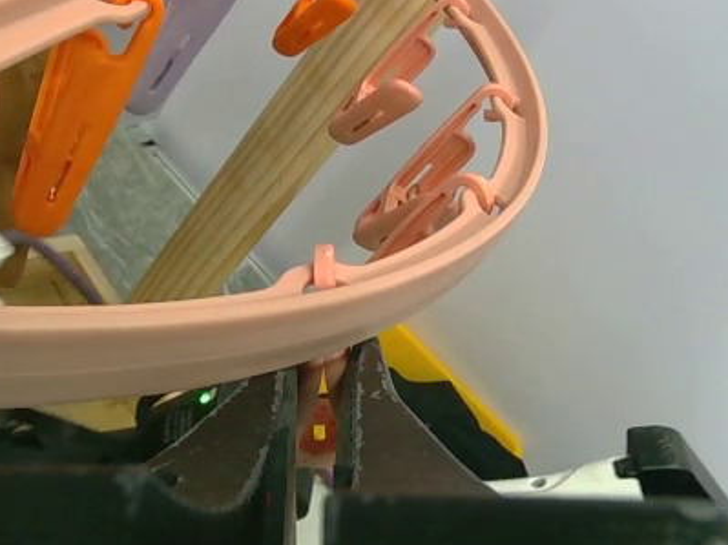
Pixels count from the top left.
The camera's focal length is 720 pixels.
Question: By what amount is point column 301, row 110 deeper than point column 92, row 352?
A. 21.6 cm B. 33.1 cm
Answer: B

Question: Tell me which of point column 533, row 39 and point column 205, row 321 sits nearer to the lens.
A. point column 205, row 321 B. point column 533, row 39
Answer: A

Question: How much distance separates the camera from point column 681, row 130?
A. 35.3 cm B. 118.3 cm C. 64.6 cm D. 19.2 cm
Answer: C

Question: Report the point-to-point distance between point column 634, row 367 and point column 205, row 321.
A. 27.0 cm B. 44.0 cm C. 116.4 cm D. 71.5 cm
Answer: D

